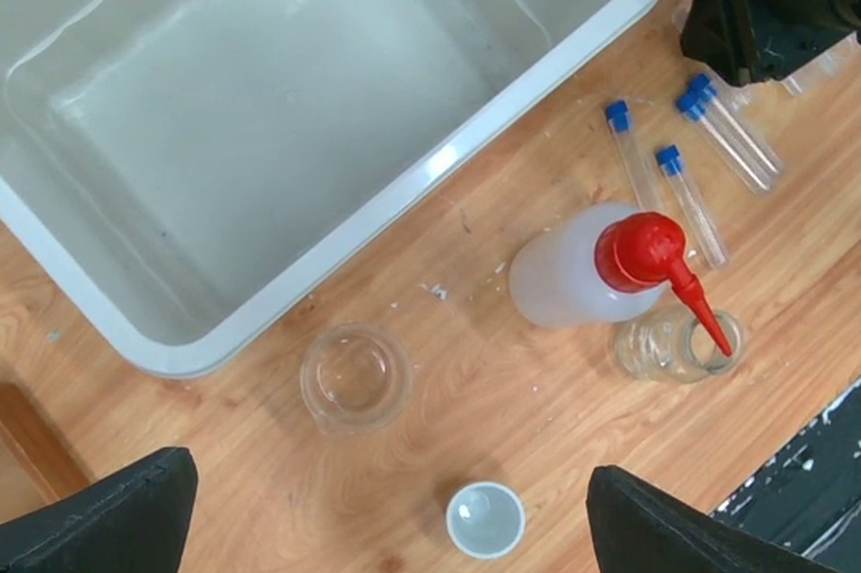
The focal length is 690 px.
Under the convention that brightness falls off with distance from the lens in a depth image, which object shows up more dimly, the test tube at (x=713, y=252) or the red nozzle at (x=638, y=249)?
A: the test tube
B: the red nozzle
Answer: A
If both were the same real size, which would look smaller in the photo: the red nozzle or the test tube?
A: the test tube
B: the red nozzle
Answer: A
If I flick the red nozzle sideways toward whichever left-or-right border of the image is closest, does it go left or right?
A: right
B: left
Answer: A
